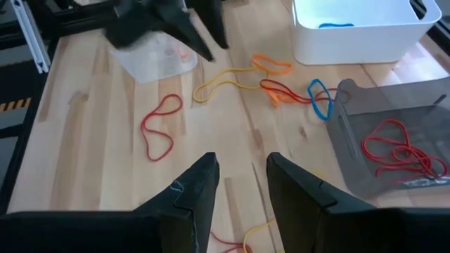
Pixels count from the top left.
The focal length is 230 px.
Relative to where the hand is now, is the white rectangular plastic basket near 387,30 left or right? Right
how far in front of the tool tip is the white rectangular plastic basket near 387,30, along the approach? Roughly 25.6 centimetres
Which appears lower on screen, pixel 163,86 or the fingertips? The fingertips
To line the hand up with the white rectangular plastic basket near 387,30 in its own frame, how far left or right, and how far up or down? Right 22.2 centimetres; up 6.8 centimetres
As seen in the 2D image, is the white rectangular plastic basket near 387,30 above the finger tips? Yes
